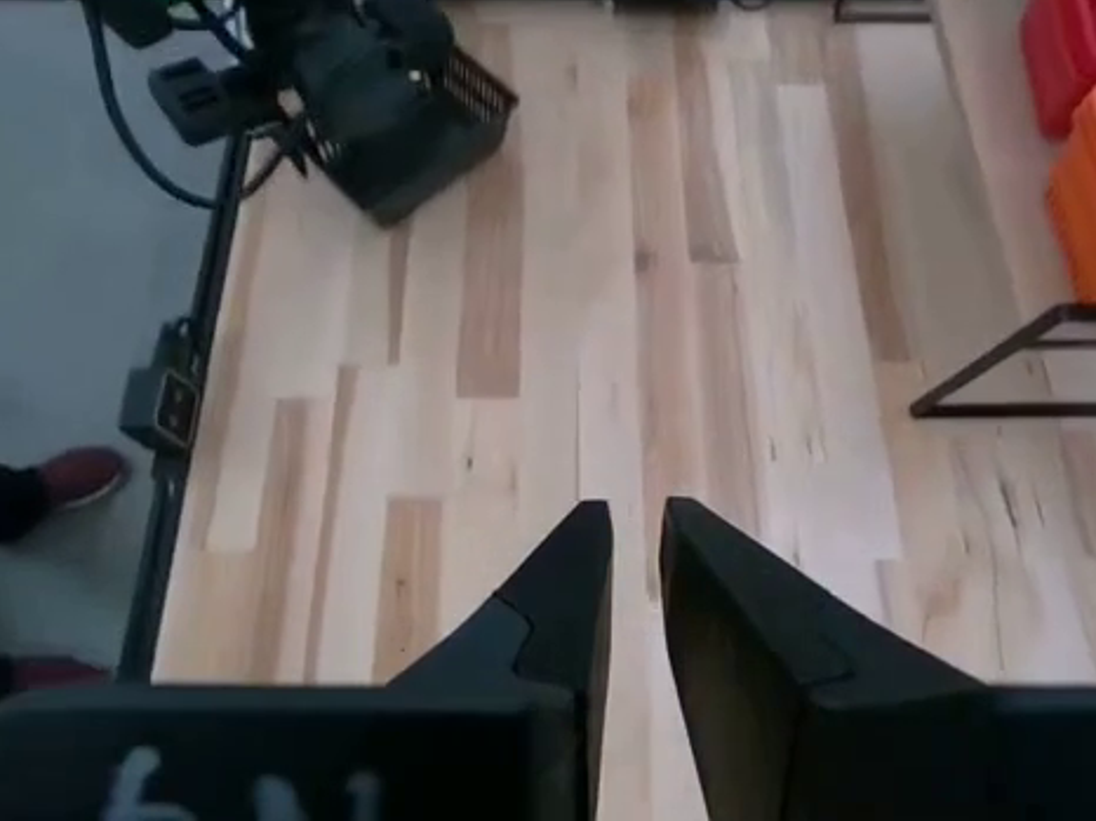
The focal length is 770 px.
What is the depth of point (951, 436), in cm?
54.7
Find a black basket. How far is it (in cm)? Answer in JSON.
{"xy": [391, 172], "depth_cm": 59.1}
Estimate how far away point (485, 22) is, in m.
0.702
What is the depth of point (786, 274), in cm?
59.9
